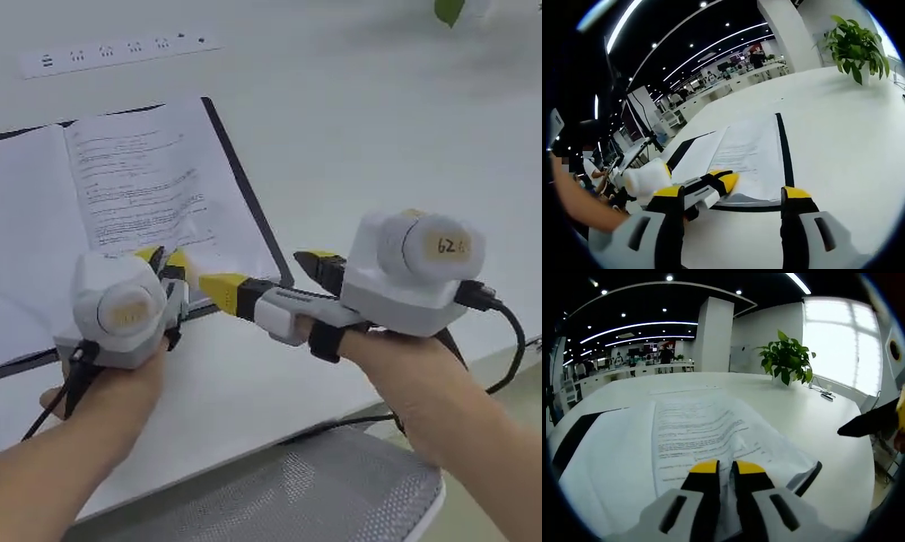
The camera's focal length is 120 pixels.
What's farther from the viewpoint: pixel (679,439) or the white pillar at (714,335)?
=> the white pillar at (714,335)
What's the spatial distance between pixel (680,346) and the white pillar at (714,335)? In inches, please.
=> 170.2 inches
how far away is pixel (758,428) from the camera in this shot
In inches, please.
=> 7.1 inches
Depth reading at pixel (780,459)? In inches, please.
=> 4.9 inches
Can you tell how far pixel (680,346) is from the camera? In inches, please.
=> 221.5 inches
